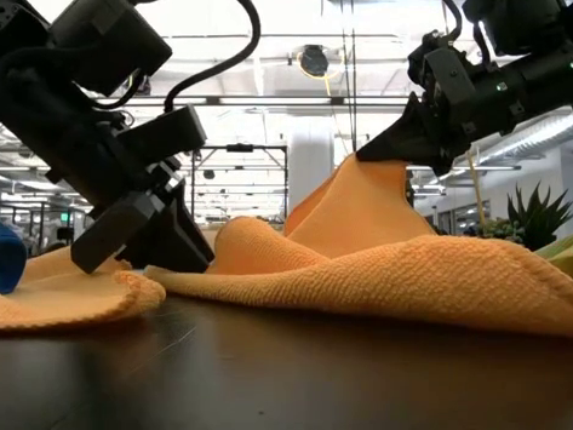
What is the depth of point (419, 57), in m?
0.32
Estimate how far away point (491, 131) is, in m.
0.37
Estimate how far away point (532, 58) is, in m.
0.35
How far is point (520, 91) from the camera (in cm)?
34.7
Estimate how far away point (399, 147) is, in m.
0.38
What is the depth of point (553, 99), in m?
0.35
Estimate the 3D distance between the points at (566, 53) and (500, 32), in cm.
5.7
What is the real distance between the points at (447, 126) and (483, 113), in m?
0.06
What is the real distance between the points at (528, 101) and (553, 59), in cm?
3.8
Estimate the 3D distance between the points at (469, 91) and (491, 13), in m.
0.13
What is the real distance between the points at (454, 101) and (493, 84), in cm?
8.8
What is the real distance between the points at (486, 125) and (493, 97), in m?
0.03
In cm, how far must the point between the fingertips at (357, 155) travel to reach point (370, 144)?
1.7
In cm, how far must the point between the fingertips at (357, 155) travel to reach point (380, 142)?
2.8
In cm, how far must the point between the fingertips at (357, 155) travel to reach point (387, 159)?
2.9
